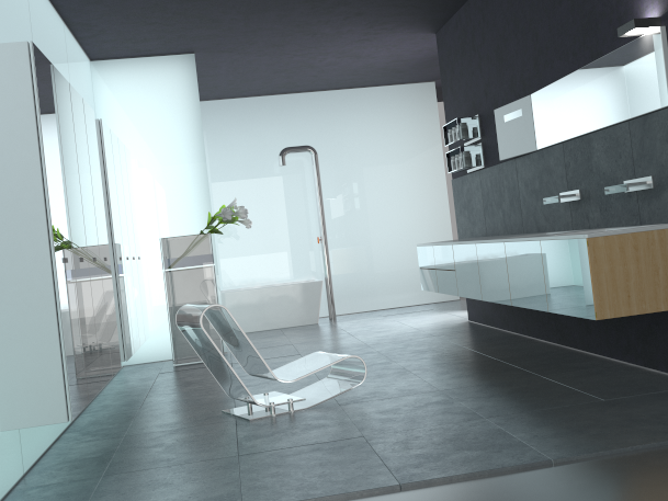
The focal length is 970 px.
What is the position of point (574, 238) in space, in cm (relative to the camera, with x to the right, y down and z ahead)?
(159, -8, 636)

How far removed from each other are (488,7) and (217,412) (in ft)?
17.1

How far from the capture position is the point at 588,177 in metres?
7.88

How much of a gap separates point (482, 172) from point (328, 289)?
5.02m

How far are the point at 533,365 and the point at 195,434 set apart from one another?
2.91 m

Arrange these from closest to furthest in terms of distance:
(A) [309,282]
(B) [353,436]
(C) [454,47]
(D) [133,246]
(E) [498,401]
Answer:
(B) [353,436], (E) [498,401], (D) [133,246], (C) [454,47], (A) [309,282]

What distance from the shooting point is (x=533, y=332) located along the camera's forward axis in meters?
9.93

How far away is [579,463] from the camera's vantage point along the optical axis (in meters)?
4.82

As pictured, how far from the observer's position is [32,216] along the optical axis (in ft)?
18.8

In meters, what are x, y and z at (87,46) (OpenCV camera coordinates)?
(-2.84, -2.36, 11.39)

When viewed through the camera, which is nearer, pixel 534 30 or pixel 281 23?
pixel 534 30

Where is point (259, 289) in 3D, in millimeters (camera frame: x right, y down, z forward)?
(-1129, 598, 14993)

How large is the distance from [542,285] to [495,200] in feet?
12.0

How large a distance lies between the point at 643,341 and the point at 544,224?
2.13 metres

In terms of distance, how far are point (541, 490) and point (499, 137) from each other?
19.6ft

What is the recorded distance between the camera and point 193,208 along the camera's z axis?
40.2 feet

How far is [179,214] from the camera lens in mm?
12234

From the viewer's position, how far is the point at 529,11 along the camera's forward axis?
890 centimetres

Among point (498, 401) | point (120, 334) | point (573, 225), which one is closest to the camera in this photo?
point (498, 401)

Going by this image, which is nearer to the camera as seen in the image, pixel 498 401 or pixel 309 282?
pixel 498 401

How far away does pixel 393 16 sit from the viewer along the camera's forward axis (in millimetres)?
11376

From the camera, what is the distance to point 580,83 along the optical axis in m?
7.76

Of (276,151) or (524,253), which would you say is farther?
(276,151)
